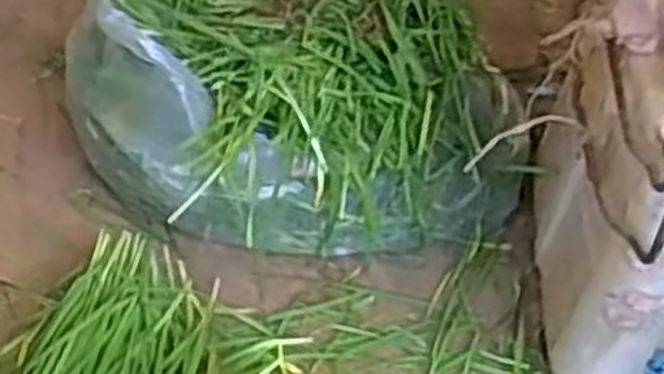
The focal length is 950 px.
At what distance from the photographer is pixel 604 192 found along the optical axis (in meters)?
0.971

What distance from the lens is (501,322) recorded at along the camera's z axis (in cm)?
113.5

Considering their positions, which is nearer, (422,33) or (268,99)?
(268,99)

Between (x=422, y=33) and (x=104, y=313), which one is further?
(x=422, y=33)

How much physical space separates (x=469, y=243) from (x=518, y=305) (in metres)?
0.097

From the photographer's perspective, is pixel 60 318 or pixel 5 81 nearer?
pixel 60 318

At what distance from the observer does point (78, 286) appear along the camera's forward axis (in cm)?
96.4

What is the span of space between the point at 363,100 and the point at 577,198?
0.256 meters

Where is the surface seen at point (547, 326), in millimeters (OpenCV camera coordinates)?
(238, 158, 1120)

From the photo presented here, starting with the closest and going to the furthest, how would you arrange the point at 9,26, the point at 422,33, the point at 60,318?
the point at 60,318 < the point at 422,33 < the point at 9,26

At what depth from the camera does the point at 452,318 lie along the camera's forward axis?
1123 millimetres

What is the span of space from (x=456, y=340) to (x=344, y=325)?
0.412 feet

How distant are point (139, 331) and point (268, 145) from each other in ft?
0.769

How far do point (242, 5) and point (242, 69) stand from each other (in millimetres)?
90

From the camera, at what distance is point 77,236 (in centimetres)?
110.4

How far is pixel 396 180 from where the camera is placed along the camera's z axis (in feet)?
3.625

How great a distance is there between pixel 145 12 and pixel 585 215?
51.0cm

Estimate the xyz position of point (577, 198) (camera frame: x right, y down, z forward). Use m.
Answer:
(0.262, 0.014, 1.096)

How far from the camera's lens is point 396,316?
43.76 inches

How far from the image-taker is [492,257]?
1.213m

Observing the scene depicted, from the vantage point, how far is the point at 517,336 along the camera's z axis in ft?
3.684

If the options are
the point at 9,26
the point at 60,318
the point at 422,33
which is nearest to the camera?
the point at 60,318

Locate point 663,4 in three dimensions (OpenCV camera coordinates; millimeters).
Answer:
(290, -162, 917)
